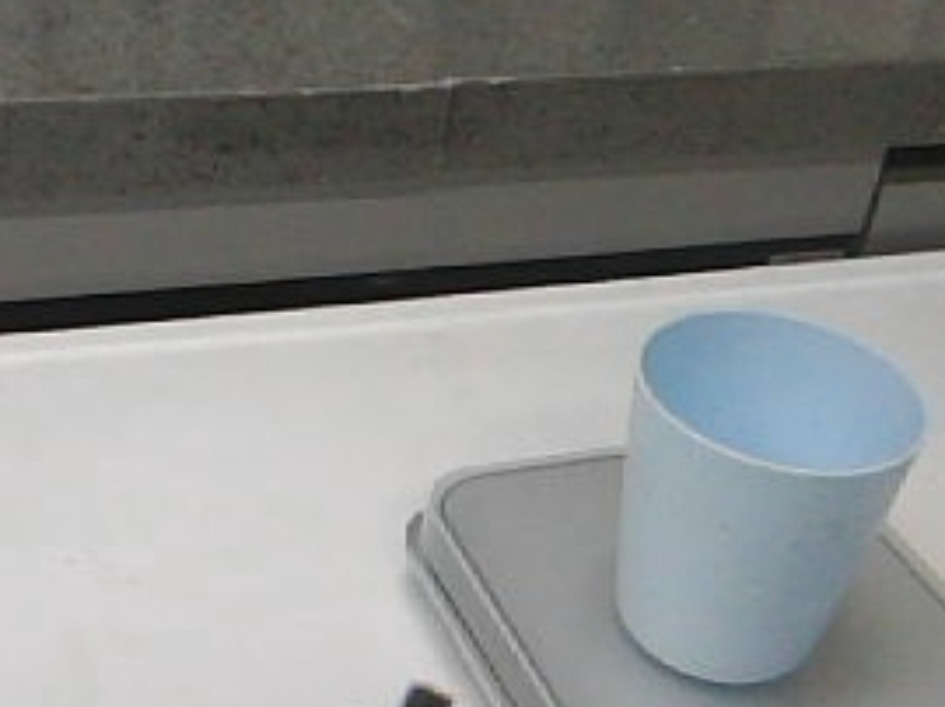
the cup near (771, 428) broader than 4 cm
Reply YES or NO.
Answer: YES
